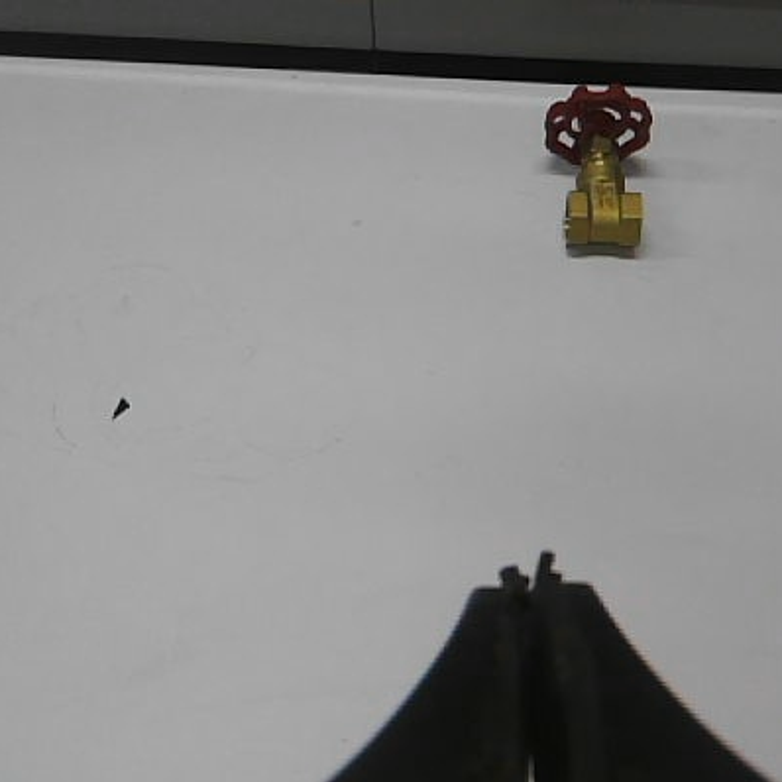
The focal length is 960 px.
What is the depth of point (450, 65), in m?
0.53
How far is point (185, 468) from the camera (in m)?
0.36
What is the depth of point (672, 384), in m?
0.40
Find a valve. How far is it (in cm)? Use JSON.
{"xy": [596, 128], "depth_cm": 45.5}
